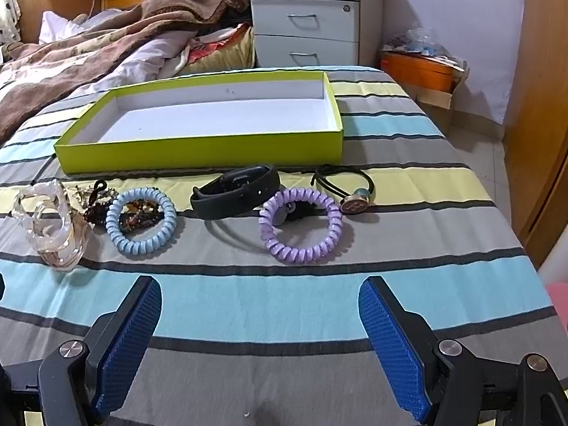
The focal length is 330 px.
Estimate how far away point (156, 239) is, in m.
0.21
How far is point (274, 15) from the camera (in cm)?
100.2
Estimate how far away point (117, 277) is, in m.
0.20
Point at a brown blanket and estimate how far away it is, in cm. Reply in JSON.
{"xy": [2, 97], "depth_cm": 74.2}
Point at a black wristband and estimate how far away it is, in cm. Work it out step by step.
Position in the image: (237, 191)
Endpoints: (192, 207), (278, 178)
Size in the image = sqrt((278 - 192)**2 + (207 - 178)**2) = 91 px
True size ~ 5.8 cm
Depth = focal length * true size / size in the image = 330 * 5.8 / 91 = 21.0 cm
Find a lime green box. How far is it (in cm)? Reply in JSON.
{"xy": [255, 116], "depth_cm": 34.8}
